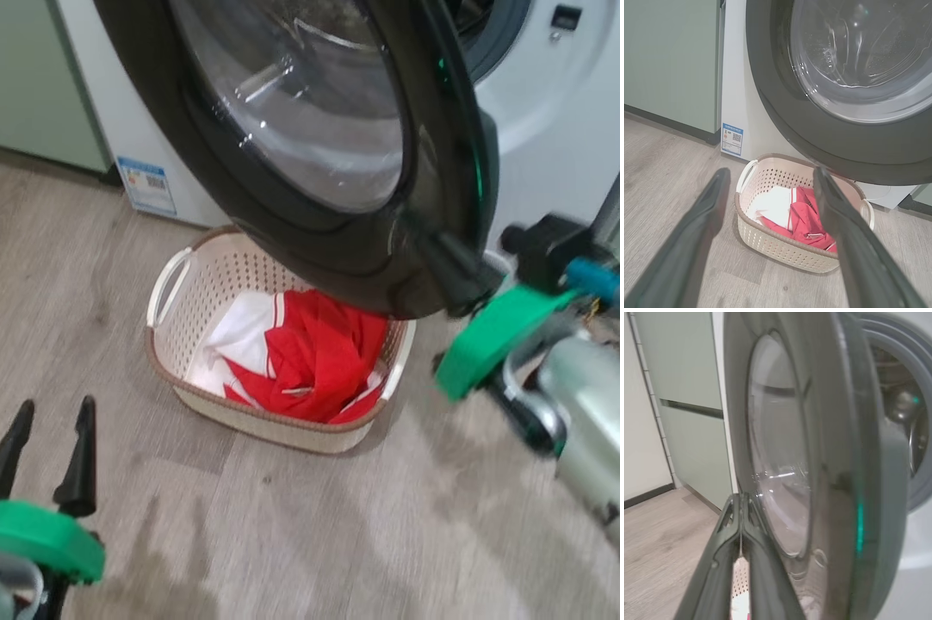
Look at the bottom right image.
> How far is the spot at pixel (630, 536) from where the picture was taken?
Estimated at 0.813m.
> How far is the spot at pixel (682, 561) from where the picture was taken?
Estimated at 0.713m.
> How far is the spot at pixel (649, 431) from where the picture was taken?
Estimated at 0.995m.
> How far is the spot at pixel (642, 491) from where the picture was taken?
Estimated at 1.062m.
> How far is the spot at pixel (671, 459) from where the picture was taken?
Estimated at 1.108m.
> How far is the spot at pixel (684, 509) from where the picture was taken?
Estimated at 1.005m.
